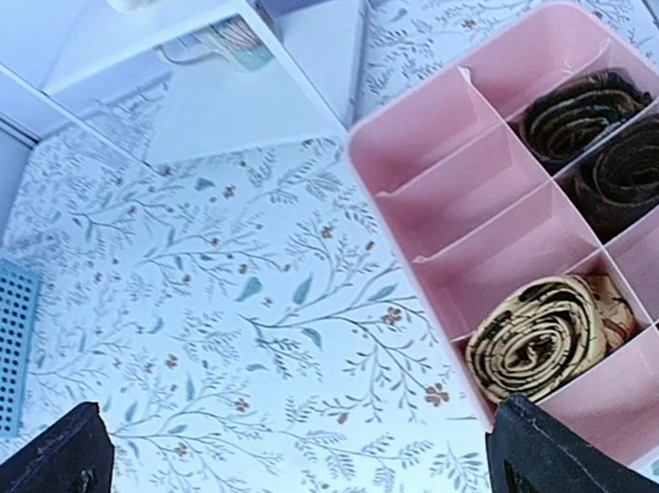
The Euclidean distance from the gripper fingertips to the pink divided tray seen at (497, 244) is 27.0 centimetres.
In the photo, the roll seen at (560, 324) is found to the right of the gripper.
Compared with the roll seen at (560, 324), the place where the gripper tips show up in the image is lower.
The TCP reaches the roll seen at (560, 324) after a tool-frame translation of 15.4 centimetres right, 7.6 centimetres down and 11.1 centimetres forward.
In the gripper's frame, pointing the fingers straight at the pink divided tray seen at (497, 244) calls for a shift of 15.2 centimetres right and 7.9 centimetres down.
